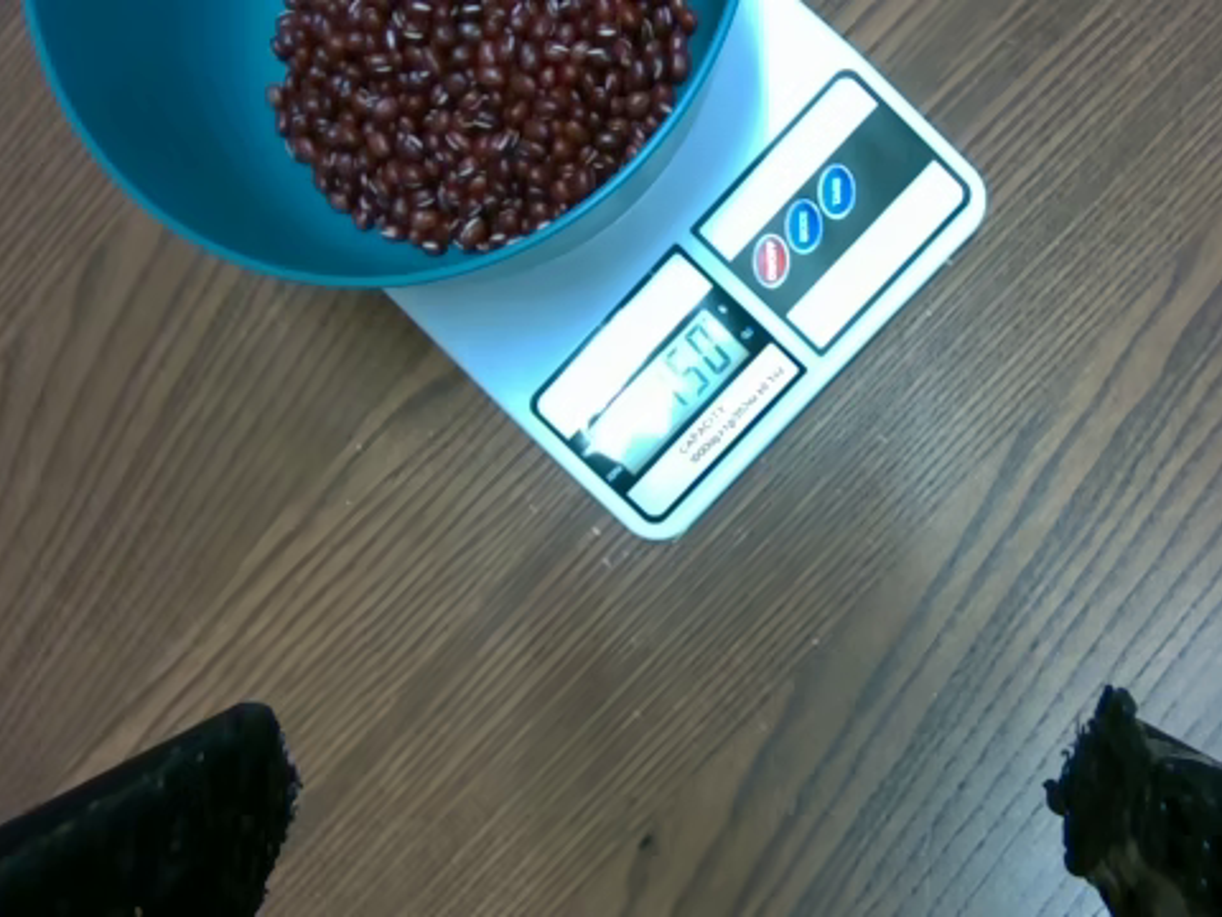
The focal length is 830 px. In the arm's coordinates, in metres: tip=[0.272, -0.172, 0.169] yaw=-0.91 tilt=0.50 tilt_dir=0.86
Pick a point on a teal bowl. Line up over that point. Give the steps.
Teal bowl: at (164, 67)
Going straight down, the gripper lands at: (751, 583)
Error right in the picture ~ -0.153 m
Error up in the picture ~ 0.139 m
Picture right, in the arm's axes = (cos(yaw), sin(yaw)) = (cos(-0.91), sin(-0.91)) = (0.614, -0.790)
Picture up, in the arm's axes = (-sin(yaw), cos(yaw)) = (0.790, 0.614)
Move = error right * picture right + error up * picture up = -0.153 * (0.614, -0.790) + 0.139 * (0.790, 0.614) = (0.016, 0.206) m
Target = tip + move = (0.272, -0.172) + (0.016, 0.206) = (0.288, 0.034) m
Length of the move = sqrt(0.016**2 + 0.206**2) = 0.207 m
Lined up to begin with (within 0.02 m)? 0.207 >= 0.02, so no
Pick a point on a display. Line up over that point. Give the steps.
Display: at (701, 357)
Going straight down, the gripper lands at: (751, 583)
Error right in the picture ~ -0.015 m
Error up in the picture ~ 0.070 m
Picture right, in the arm's axes = (cos(yaw), sin(yaw)) = (cos(-0.91), sin(-0.91)) = (0.614, -0.790)
Picture up, in the arm's axes = (-sin(yaw), cos(yaw)) = (0.790, 0.614)
Move = error right * picture right + error up * picture up = -0.015 * (0.614, -0.790) + 0.070 * (0.790, 0.614) = (0.046, 0.055) m
Target = tip + move = (0.272, -0.172) + (0.046, 0.055) = (0.318, -0.117) m
Length of the move = sqrt(0.046**2 + 0.055**2) = 0.072 m
Lined up to begin with (within 0.02 m)? 0.072 >= 0.02, so no
